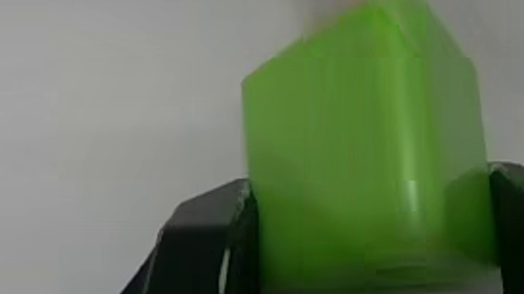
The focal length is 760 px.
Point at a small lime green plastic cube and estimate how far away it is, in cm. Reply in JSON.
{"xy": [367, 154], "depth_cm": 7.7}
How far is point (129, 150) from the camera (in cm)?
10.3
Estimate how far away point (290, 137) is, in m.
0.087
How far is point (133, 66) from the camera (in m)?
0.106
